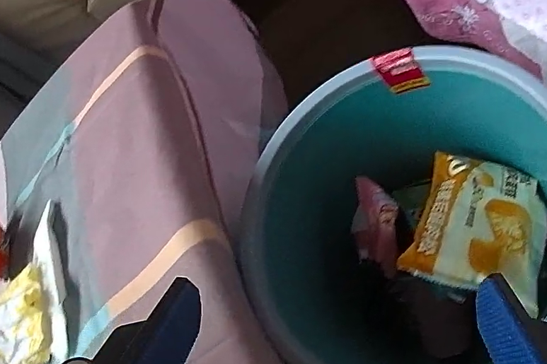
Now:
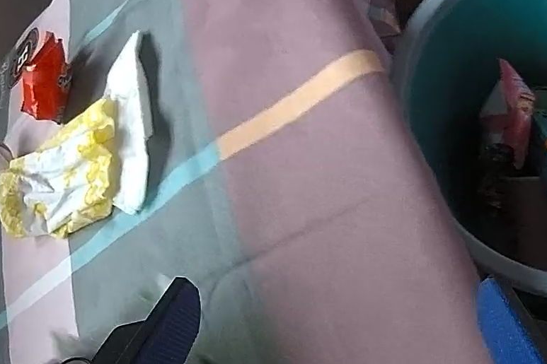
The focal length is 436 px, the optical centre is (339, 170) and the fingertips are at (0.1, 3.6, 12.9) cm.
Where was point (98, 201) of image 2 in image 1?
[38, 350]
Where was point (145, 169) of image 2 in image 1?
[64, 326]
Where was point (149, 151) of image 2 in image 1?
[65, 310]
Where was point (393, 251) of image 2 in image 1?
out of view
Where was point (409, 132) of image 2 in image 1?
[244, 284]
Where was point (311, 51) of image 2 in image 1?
[159, 226]
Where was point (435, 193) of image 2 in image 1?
[254, 343]
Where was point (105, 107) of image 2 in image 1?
[32, 273]
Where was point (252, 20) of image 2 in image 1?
[121, 197]
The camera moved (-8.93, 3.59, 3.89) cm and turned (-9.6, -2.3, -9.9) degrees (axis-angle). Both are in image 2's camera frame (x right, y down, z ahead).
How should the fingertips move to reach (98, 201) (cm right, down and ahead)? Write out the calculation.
Same point in image 1: (38, 350)
Lens distortion: too large to triangulate
Estimated depth ≈ 25.5 cm
Right of the camera ≈ -15.8 cm
Down from the camera ≈ 2.0 cm
From the fingertips = (right, down, depth) − fingertips = (-15.8, 2.0, 25.5) − (0.1, 3.6, 12.9) = (-15.9, -1.6, 12.6) cm
Between the fingers? no
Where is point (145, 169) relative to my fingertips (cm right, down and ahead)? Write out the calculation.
Same point in image 1: (64, 326)
Lens distortion: too large to triangulate
Estimated depth ≈ 24.4 cm
Right of the camera ≈ -11.7 cm
Down from the camera ≈ -0.1 cm
From the fingertips = (right, down, depth) − fingertips = (-11.7, -0.1, 24.4) − (0.1, 3.6, 12.9) = (-11.8, -3.7, 11.5) cm
Between the fingers? no
